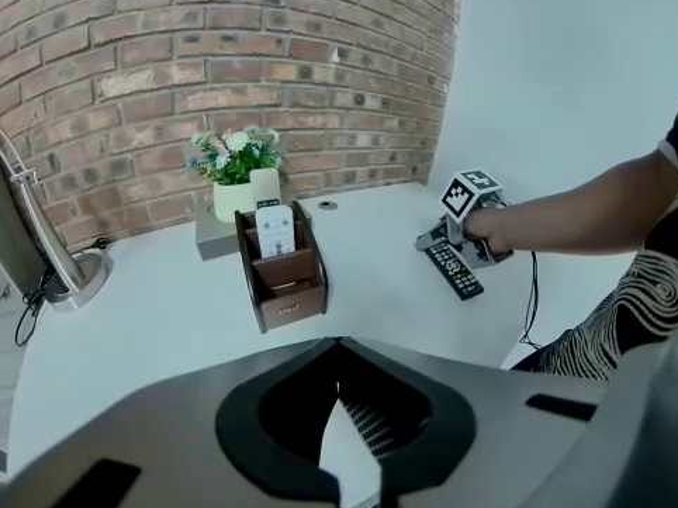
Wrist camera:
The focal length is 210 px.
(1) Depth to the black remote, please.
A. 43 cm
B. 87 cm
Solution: A
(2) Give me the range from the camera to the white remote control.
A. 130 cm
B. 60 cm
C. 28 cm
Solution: C
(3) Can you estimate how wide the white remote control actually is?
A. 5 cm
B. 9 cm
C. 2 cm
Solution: A
